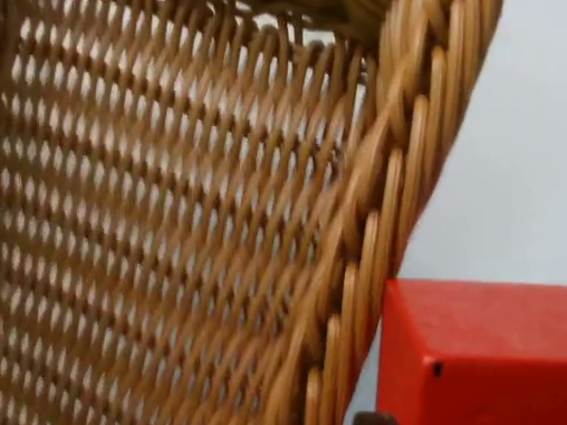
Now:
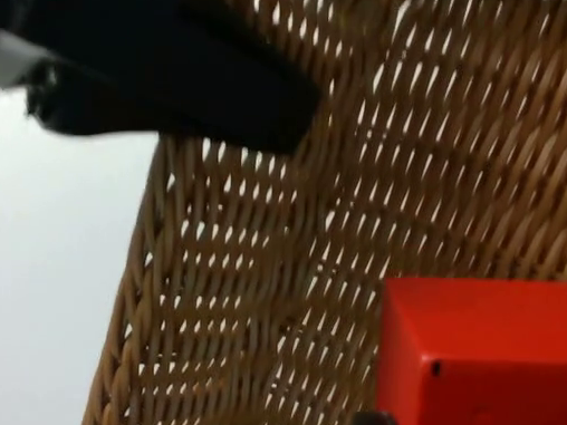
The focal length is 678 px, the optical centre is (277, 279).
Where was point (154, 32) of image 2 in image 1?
out of view
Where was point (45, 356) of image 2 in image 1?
out of view
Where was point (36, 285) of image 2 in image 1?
out of view
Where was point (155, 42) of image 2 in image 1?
out of view
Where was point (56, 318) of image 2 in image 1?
out of view
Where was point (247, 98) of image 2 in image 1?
out of view
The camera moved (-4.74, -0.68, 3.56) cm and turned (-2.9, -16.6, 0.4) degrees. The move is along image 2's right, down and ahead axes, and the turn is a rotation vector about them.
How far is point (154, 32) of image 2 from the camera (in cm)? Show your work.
Match in image 1: out of view, so can't triangulate
Estimated depth ≈ 14.5 cm
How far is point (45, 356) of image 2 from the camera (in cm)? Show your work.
Match in image 1: out of view, so can't triangulate
Estimated depth ≈ 36.3 cm
